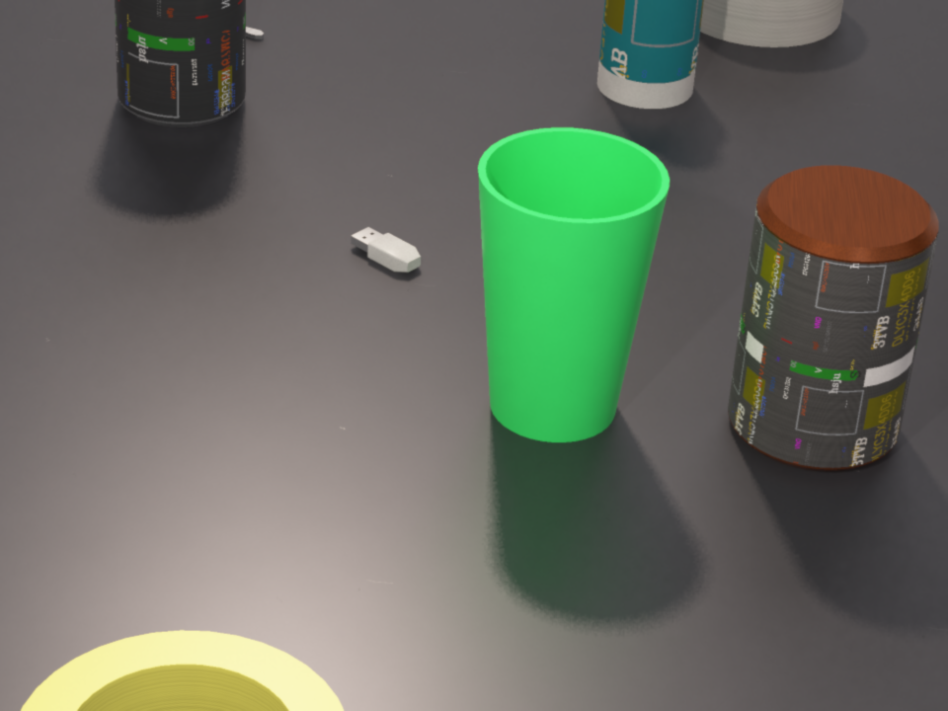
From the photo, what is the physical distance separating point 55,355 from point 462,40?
0.371 meters

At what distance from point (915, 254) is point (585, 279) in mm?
132

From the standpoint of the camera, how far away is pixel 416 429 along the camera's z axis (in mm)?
1009

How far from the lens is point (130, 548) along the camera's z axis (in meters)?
0.932

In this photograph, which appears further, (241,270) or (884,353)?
(241,270)

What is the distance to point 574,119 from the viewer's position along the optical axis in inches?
49.09

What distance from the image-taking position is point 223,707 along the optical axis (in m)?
0.816

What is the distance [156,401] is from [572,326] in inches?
7.26

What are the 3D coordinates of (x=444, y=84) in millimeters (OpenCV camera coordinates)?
(-16, -145, 1272)

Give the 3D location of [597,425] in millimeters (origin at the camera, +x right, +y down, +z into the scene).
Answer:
(53, 30, 1010)

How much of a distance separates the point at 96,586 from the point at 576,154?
0.270 meters

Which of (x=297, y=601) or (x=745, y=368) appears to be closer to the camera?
(x=297, y=601)

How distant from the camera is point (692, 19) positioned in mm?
1242

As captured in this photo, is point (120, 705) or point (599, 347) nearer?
point (120, 705)

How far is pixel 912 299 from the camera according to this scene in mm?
961

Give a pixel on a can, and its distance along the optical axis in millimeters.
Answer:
(830, 316), 953 millimeters

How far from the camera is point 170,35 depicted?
1.183m

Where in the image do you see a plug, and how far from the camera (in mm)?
(387, 250), 1112 mm

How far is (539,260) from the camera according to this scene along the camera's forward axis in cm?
94.8
